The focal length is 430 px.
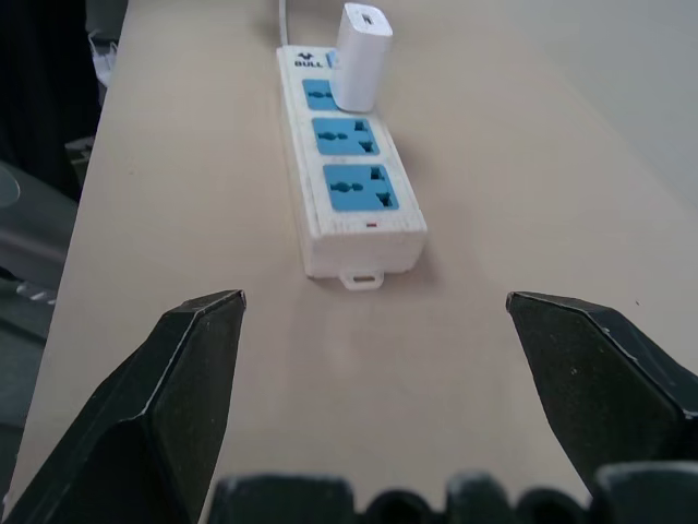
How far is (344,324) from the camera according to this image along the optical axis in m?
0.200

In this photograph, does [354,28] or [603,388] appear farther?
[354,28]

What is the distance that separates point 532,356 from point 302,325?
121mm

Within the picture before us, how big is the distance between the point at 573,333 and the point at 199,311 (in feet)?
0.223

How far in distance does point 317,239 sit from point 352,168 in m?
0.049

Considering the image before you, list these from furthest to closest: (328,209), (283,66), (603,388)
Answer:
(283,66)
(328,209)
(603,388)

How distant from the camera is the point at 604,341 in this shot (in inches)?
2.75

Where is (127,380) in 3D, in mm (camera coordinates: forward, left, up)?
(62, 31, -17)

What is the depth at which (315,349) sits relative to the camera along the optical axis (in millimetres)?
190

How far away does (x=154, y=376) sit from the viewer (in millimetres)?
63

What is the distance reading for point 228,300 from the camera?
0.093 meters

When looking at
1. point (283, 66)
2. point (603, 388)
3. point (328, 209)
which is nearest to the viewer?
point (603, 388)

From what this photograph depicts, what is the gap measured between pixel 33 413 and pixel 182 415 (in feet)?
0.429

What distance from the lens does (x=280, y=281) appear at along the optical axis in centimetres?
21.1

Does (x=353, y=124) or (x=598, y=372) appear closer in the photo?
(x=598, y=372)

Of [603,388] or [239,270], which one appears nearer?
[603,388]

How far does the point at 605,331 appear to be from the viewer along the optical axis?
0.231 feet

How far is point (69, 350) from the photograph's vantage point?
174mm

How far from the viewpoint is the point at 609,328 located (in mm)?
71

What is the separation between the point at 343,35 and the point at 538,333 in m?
0.196

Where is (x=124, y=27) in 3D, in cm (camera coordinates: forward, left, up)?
(34.5, 17.7, 18.9)

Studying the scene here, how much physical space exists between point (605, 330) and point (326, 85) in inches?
8.84

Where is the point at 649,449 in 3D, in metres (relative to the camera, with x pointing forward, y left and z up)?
(0.062, -0.044, -0.027)
